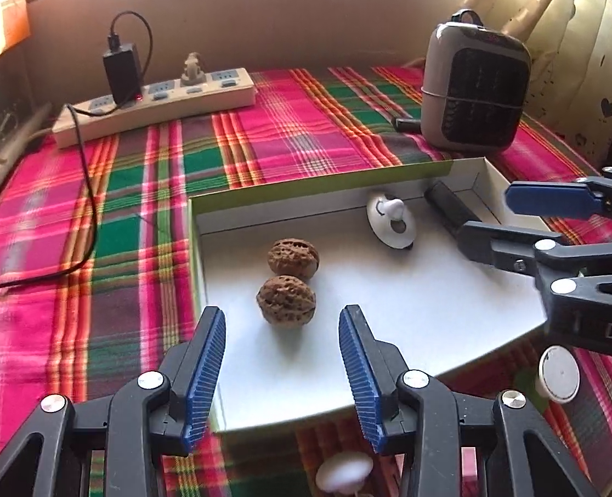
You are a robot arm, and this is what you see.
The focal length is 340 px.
Measured from the camera, is point (503,274) farther than point (231,70)? -> No
What depth would a depth sensor at the camera report for point (61,321)? -> 175 millimetres
Roughly how far is point (141,367) from point (122,350) in the actual scene? -> 18 millimetres
Would you say point (399,381) or point (141,367) is farther from the camera? -> Point (141,367)
Need to know if point (385,417) is further from the camera than point (122,350). -> No
Straight-line distance, point (503,274) to point (61,321)? -> 305 millimetres
Not the pixel distance, the real one: how far is point (231,70) from point (399,381)? -> 424 millimetres
